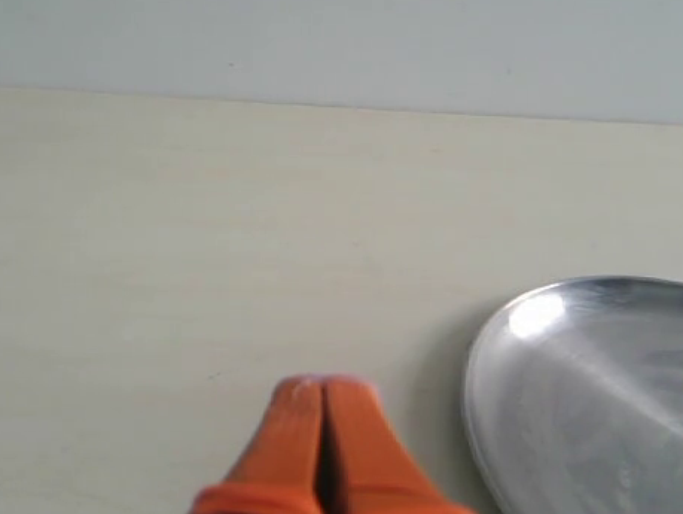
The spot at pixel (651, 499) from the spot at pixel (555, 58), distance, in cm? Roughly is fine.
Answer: 43
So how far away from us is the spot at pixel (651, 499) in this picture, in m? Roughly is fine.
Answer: 0.33
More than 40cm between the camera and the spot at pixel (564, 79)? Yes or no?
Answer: yes
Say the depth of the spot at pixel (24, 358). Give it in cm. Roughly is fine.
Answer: 37
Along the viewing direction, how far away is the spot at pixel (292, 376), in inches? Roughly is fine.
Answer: 15
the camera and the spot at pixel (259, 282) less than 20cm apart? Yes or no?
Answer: no
